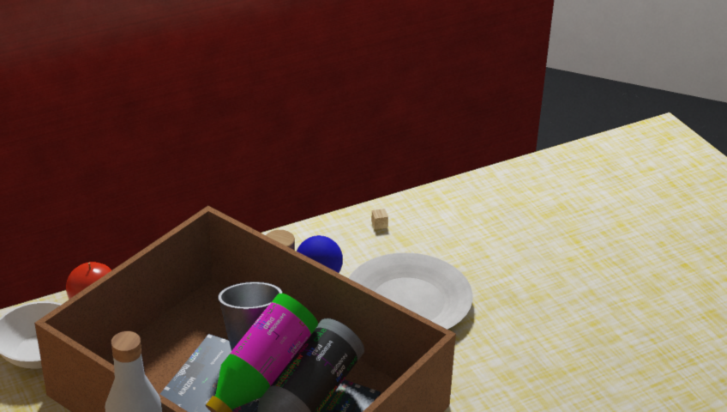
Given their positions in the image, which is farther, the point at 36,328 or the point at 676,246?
the point at 676,246

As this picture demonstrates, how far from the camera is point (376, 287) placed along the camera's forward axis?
5.936 feet

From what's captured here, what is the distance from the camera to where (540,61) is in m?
2.503

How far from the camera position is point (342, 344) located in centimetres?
155.8

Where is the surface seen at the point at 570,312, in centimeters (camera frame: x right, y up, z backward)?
(28.0, -14.3, -178.5)

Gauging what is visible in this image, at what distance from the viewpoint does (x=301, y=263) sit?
167.7 centimetres

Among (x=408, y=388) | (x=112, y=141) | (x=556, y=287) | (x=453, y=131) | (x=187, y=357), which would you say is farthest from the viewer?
(x=453, y=131)

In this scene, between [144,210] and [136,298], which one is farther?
[144,210]

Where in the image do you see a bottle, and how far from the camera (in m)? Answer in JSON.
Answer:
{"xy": [262, 354], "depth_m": 1.515}

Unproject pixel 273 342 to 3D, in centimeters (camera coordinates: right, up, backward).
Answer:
(-10.4, -15.7, -152.1)

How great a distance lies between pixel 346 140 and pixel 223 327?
0.715 m

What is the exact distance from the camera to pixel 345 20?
7.318 feet

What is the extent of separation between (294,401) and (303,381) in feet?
0.087

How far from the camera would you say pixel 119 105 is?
211.0 centimetres

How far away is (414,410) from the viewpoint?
1555 mm

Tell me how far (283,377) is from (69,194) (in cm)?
76.7

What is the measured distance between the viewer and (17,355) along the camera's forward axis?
168.6 centimetres

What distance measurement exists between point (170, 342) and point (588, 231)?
0.634 m
